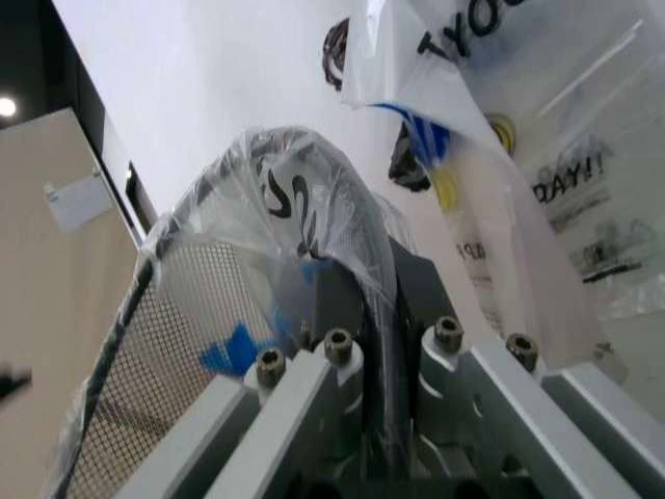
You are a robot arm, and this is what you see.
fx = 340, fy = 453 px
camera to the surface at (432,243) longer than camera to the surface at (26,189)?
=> No.
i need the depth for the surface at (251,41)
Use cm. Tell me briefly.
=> I'd say 51.0 centimetres.
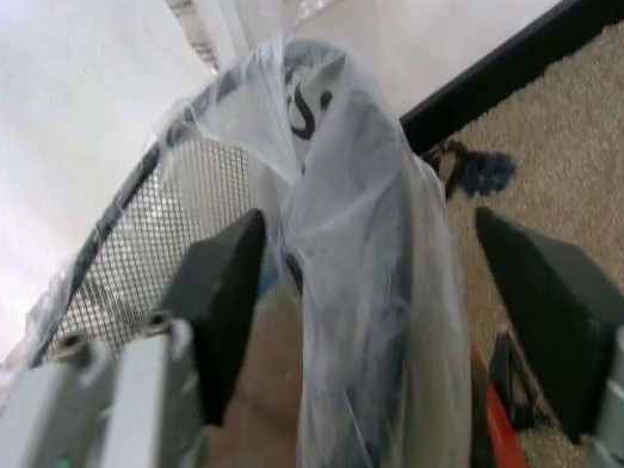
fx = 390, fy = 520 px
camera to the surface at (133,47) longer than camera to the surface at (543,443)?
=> Yes.
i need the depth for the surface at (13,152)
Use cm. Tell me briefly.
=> I'd say 49.5 centimetres.
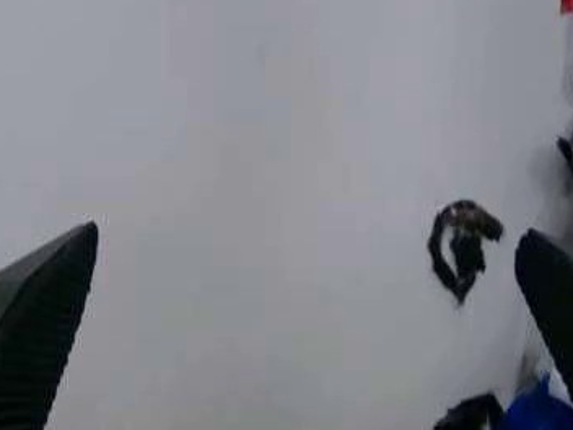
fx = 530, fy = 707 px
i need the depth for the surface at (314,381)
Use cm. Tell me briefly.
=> I'd say 46.5 centimetres.
